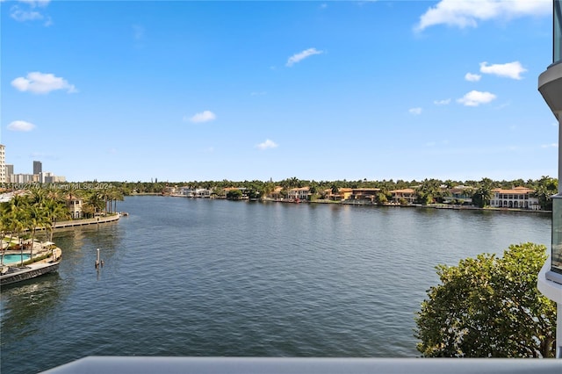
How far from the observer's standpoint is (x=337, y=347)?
770 inches

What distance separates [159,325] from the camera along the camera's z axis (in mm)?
21922

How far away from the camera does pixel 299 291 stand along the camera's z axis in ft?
93.6

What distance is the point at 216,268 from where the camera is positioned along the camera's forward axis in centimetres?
3572

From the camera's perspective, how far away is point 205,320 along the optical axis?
74.3 ft

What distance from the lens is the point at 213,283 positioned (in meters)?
30.6

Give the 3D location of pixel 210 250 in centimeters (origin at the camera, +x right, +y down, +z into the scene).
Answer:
(-790, 711, 4488)

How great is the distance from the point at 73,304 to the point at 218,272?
454 inches

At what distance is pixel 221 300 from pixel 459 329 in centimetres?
1690

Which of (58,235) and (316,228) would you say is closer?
(58,235)

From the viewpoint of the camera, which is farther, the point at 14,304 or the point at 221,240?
the point at 221,240

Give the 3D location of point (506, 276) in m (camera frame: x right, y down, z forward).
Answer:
(6.86, 2.71, 12.23)

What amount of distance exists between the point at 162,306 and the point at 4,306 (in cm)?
974

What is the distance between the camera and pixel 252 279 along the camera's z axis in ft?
104

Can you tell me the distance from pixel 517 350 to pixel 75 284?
2937cm

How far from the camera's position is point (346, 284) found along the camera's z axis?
30.2 m

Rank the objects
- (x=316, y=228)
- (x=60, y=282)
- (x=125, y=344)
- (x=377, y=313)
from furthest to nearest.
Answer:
(x=316, y=228) > (x=60, y=282) > (x=377, y=313) > (x=125, y=344)

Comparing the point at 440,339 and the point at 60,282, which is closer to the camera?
the point at 440,339

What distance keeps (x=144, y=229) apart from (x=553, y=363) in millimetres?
65726

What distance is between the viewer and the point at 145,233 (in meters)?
58.3

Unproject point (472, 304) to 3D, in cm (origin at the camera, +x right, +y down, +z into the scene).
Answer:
(571, 349, 1195)

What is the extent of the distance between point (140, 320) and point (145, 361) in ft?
75.6

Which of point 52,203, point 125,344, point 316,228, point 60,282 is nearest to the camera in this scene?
point 125,344
